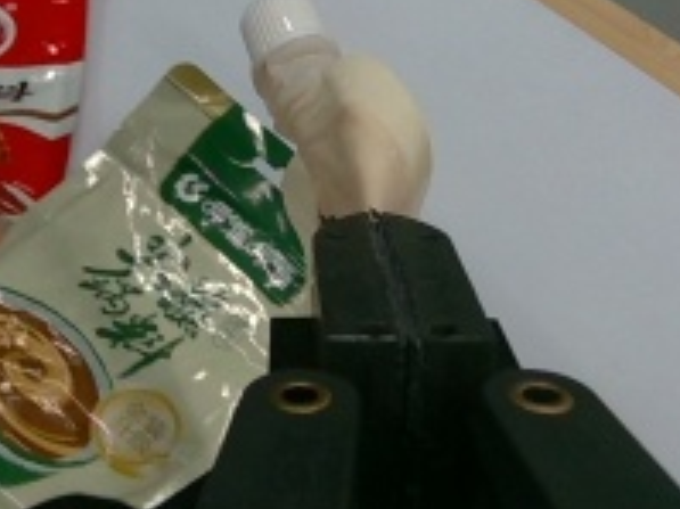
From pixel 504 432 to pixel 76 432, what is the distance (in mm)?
193

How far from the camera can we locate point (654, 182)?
1.231ft

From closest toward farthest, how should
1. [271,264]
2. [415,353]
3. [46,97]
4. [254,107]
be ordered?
[415,353] < [271,264] < [46,97] < [254,107]

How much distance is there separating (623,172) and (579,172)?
24 millimetres

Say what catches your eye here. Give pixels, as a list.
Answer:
- soft pouch (353, 131)

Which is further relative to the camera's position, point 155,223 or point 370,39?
point 370,39

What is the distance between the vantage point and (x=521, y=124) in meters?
0.389

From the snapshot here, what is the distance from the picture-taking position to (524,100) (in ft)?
1.326

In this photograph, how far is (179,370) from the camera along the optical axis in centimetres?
25.6

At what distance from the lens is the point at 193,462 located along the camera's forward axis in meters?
0.244

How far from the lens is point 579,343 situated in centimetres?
30.3

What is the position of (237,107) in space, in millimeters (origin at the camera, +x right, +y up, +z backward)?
(-41, 59, -295)

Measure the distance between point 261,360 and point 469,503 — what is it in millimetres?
195

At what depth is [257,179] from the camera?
0.948 ft

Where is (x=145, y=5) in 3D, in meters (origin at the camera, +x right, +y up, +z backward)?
(-0.110, 0.140, -0.408)

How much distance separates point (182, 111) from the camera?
0.296 m

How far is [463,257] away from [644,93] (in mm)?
182

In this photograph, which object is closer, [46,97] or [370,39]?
[46,97]
